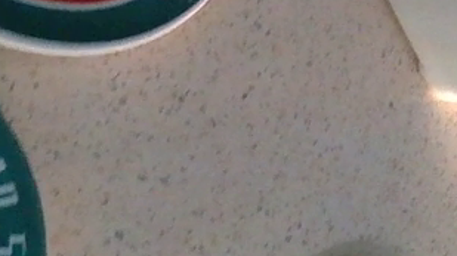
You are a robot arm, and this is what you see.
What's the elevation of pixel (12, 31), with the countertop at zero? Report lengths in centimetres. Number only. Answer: 1.7
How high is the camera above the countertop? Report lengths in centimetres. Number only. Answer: 23.2
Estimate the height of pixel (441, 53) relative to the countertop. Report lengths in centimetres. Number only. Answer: 2.0
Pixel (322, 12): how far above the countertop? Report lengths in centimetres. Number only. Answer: 0.0
